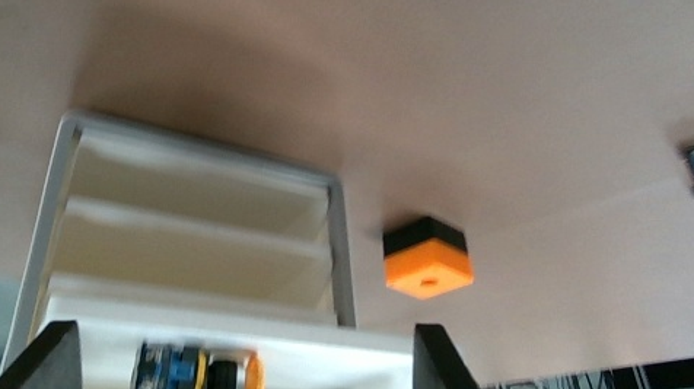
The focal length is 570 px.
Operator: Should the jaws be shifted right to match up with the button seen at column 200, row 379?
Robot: No
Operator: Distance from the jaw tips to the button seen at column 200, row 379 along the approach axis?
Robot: 20.3cm
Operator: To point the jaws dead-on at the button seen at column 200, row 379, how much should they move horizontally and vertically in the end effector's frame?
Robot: Left: 4.4cm, then down: 11.6cm
